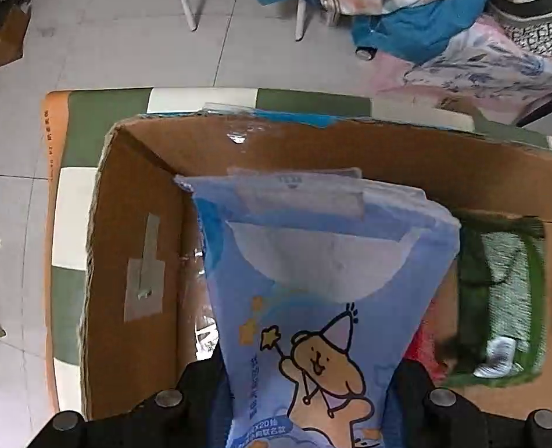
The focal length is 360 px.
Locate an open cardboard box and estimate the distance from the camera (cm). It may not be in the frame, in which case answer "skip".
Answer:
x=416, y=168, 15.4 centimetres
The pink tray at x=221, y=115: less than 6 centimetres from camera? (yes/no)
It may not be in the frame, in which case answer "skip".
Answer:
skip
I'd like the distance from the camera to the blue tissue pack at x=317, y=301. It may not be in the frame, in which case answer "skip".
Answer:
~8.7 centimetres
